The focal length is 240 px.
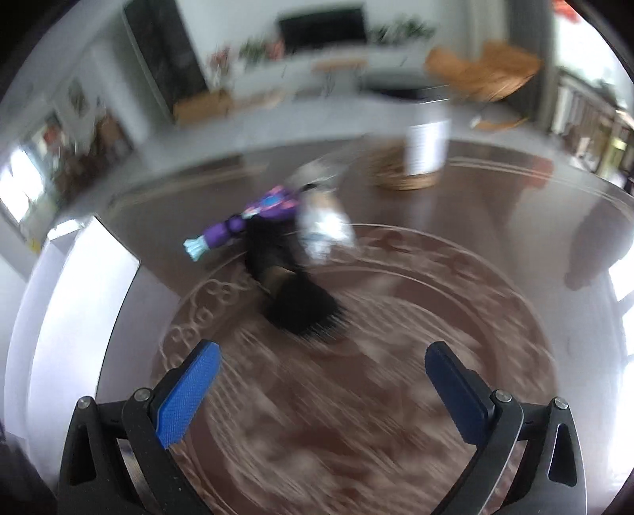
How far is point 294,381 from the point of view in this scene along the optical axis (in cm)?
13.5

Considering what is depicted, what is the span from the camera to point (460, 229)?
171 millimetres

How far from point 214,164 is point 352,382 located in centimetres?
32.6

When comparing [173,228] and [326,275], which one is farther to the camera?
[173,228]

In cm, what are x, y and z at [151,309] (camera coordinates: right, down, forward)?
(-15.4, 3.4, 18.6)

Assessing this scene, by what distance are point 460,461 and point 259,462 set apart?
4.47 inches

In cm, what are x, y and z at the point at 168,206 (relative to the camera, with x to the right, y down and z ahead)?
(-19.9, -8.6, 27.2)

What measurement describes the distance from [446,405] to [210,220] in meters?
0.246

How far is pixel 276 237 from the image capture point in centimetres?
17.9

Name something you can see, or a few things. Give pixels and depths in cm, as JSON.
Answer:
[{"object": "purple toy", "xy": [280, 208], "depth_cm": 19.5}, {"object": "white container", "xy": [412, 166], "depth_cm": 17.7}]

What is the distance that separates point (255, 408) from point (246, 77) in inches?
126.99

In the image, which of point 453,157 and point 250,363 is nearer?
point 250,363

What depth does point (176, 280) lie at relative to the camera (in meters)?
0.198

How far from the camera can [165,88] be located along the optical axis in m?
2.387

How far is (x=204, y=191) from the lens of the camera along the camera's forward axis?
266mm

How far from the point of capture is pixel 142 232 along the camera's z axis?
258mm

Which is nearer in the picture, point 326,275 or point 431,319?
point 431,319

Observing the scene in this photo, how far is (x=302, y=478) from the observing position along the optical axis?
10.0 centimetres
